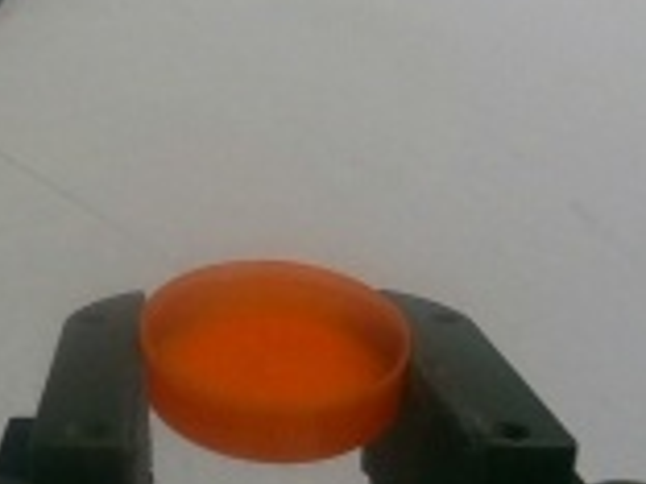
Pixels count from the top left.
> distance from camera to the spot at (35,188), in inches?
8 in
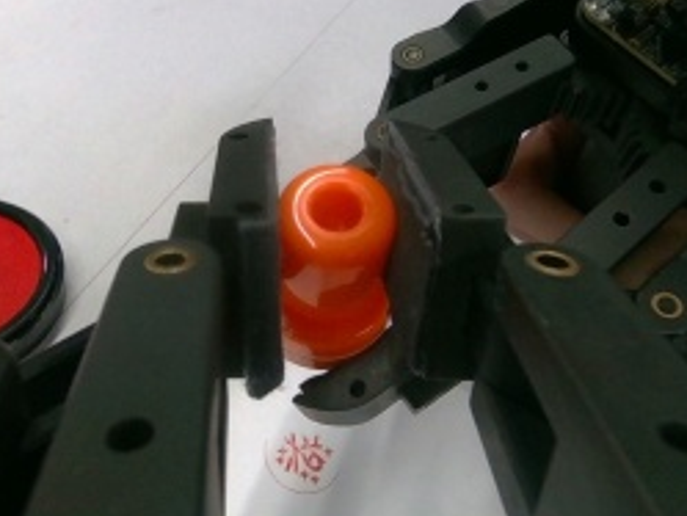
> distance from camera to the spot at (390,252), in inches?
4 in
